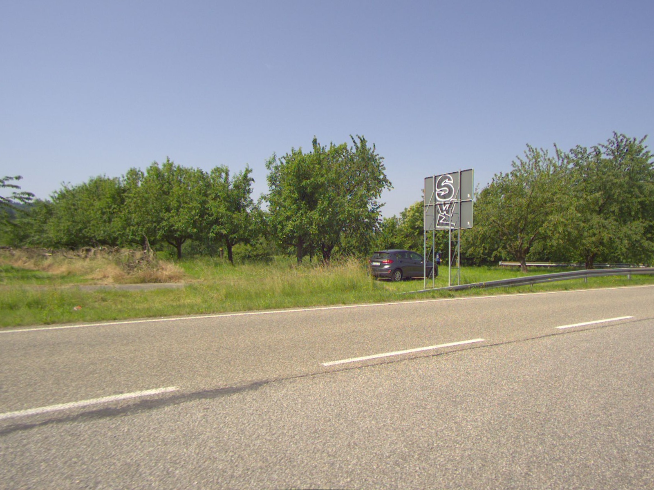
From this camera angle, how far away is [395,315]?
8.47 meters

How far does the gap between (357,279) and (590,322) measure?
7147mm

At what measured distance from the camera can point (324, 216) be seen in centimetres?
1926

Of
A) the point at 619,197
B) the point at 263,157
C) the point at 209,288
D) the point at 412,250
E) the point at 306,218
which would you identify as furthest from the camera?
the point at 412,250

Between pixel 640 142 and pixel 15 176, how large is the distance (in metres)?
37.1

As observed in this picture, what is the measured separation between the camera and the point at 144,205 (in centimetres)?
2696

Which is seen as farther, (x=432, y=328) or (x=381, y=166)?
(x=381, y=166)

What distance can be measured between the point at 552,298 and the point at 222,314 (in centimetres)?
947

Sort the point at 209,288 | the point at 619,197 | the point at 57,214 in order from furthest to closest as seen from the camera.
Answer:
the point at 57,214
the point at 619,197
the point at 209,288

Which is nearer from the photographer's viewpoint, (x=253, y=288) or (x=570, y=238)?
(x=253, y=288)

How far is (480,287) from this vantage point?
13.7m

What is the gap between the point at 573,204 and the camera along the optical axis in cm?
2560

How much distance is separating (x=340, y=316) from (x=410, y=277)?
11.6m

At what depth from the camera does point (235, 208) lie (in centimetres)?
2455

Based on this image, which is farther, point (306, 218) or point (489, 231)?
point (489, 231)

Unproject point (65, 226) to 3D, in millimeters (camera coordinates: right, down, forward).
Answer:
(-21848, -1461, 33095)

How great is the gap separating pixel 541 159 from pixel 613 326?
23.7 metres

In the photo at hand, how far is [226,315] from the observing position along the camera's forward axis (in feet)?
26.1

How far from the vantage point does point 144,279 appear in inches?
590

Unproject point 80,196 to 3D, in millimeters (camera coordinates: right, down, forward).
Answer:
(-22456, -4251, 36175)

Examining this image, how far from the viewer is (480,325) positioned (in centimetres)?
757

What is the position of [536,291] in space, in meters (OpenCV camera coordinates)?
(7.05, 1.52, 13.73)

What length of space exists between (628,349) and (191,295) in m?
9.47
